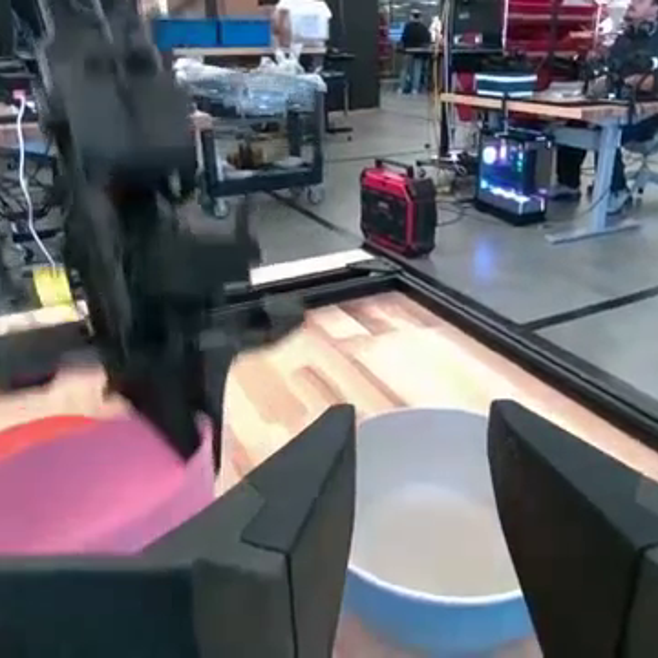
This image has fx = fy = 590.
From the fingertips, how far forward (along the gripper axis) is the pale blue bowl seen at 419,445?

About 0.275 m

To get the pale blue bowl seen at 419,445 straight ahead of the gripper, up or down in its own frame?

Down

